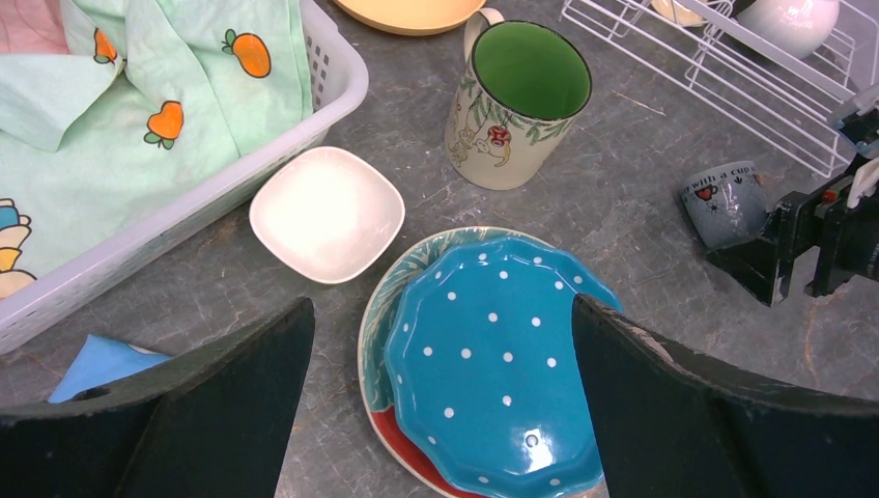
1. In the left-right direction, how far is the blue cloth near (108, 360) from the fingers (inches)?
For the blue cloth near (108, 360): 9.0 inches left.
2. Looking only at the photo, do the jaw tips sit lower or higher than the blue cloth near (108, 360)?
The jaw tips are higher in the photo.
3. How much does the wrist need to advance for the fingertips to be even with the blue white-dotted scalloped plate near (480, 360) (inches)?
About 2.8 inches along the axis.
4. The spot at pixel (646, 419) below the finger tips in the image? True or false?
True.
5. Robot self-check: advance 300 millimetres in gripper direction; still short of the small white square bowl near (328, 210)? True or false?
false
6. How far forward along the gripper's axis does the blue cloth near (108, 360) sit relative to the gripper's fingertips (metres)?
0.055 metres.
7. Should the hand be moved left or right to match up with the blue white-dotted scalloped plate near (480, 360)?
The answer is right.
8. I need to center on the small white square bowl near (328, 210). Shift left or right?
That's left.
